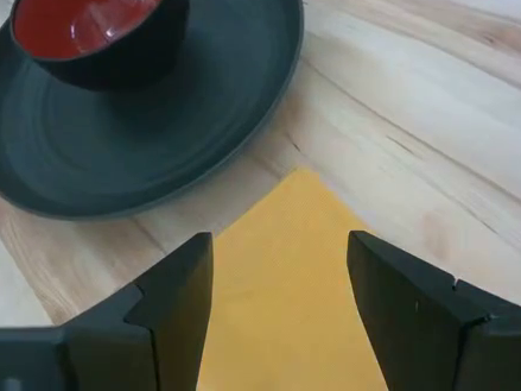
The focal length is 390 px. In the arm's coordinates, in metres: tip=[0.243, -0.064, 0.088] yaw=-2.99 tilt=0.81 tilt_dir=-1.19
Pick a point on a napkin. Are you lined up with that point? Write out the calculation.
Napkin: at (278, 273)
Where the gripper would land if lowered straight down: (309, 291)
Offset right in the image ≈ -0.015 m
Offset up in the image ≈ 0.009 m
Image right, in the arm's axes = (cos(yaw), sin(yaw)) = (cos(-2.99), sin(-2.99)) = (-0.989, -0.151)
Image up, in the arm's axes = (-sin(yaw), cos(yaw)) = (0.151, -0.989)
Move = offset right × image right + offset up × image up = -0.015 × (-0.989, -0.151) + 0.009 × (0.151, -0.989) = (0.016, -0.007) m
Target = tip + move = (0.243, -0.064) + (0.016, -0.007) = (0.259, -0.071) m
Length of the move = √(0.016² + (-0.007)²) = 0.017 m
Lined up (within 0.02 m)? 0.017 < 0.02, so yes
